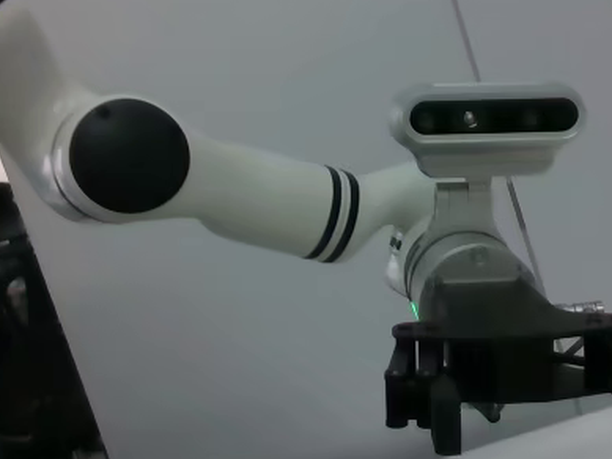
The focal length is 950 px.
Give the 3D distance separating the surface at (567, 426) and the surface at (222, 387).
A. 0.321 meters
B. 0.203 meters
A
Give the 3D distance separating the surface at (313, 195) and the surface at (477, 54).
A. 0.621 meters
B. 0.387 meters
B
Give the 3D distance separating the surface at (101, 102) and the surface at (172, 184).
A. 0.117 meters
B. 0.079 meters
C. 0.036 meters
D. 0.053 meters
D
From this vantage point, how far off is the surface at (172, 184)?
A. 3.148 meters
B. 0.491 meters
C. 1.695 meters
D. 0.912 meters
B
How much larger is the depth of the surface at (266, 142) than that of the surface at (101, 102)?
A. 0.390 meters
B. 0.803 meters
A
